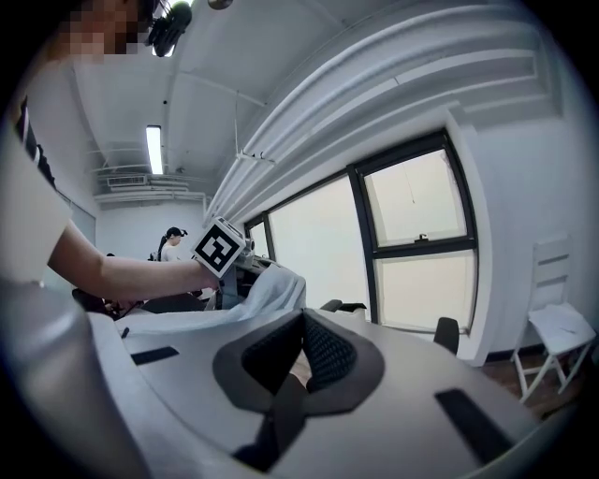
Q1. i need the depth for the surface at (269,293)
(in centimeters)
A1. The depth is 20 centimeters.

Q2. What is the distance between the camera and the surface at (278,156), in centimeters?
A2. Roughly 127 centimeters from the viewpoint.

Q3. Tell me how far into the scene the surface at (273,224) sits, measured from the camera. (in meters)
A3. Maybe 2.34 meters.

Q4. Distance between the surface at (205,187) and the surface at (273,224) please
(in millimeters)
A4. Around 2359 millimeters, point to point.

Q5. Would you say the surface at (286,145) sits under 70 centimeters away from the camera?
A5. No.

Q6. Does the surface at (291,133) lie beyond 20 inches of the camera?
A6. Yes.

